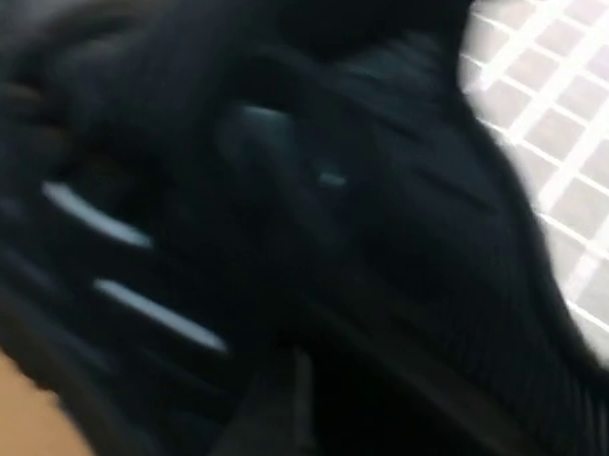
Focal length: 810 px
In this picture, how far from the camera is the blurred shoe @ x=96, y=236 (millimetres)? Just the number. 143
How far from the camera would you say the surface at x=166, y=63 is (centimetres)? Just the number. 13
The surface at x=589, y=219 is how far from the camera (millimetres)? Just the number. 503
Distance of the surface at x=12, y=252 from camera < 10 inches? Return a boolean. True
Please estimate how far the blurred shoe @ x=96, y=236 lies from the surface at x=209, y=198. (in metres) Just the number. 0.03
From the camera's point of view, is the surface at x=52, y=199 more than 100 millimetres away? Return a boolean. True
